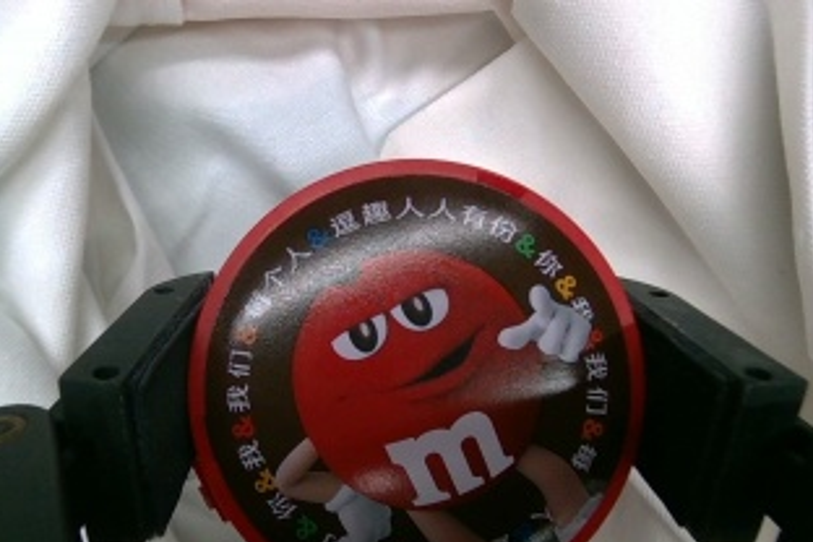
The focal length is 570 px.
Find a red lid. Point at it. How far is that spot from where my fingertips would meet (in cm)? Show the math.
Where the fingertips would meet: at (418, 323), depth ≈ 11.2 cm
Red lid: at (418, 360), depth ≈ 8.3 cm
Forward = object depth - fingertip depth = 8.3 - 11.2 = -2.9 cm
Right of the fingertips ≈ -0.2 cm
Down from the fingertips ≈ 0.5 cm
Total distance = sqrt(forward^2 + right^2 + down^2) = sqrt((-2.9)^2 + (-0.2)^2 + 0.5^2) = 2.9 cm
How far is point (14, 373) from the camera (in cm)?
11.8
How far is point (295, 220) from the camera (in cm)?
8.3
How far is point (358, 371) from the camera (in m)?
0.083
